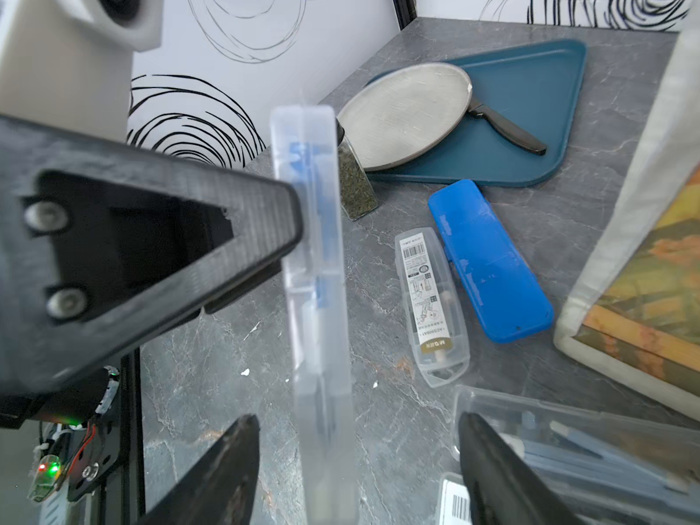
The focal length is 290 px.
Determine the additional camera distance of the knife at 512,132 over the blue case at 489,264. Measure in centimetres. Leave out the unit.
7.2
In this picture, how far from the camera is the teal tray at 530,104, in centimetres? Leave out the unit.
33.1
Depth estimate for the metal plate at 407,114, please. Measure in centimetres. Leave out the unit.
40.9
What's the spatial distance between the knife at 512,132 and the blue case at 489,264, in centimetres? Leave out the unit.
16.4
